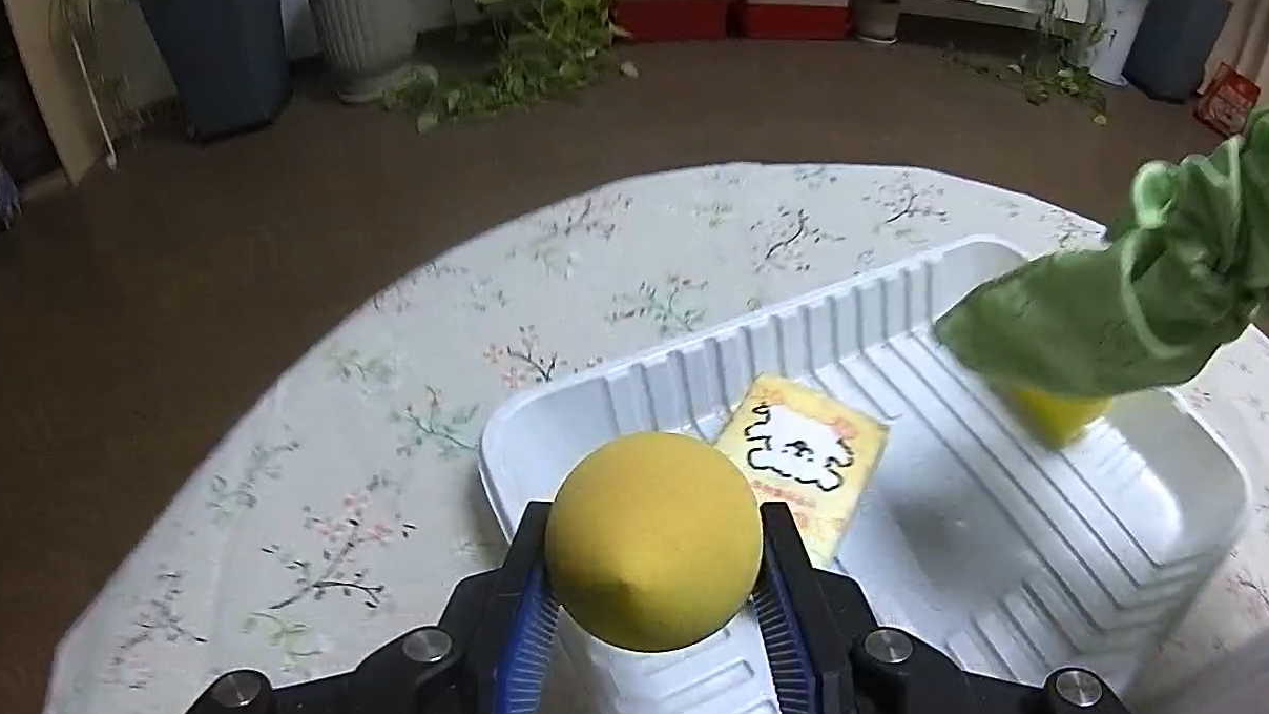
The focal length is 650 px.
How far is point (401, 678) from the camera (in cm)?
6.9
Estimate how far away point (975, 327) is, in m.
0.187
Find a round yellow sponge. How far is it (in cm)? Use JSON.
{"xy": [656, 537], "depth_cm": 8.9}
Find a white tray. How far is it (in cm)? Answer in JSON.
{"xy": [1023, 556], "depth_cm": 20.8}
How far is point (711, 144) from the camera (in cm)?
132.2
